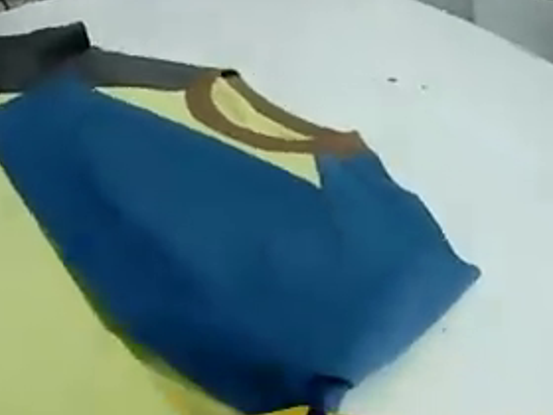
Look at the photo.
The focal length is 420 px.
Is the camera closer to pixel <455, 125> than to the blue sleeve located at <226, 251>?
Options: Yes | No
No

distance from camera to pixel <157, 137>?
Options: 15.4 cm | 23.8 cm
23.8 cm

is pixel <530, 165> behind pixel <354, 259> depth-wise
Options: No | Yes
Yes

How far from the camera would you say pixel <368, 76> is?
Options: 38.8 cm | 56.4 cm
38.8 cm

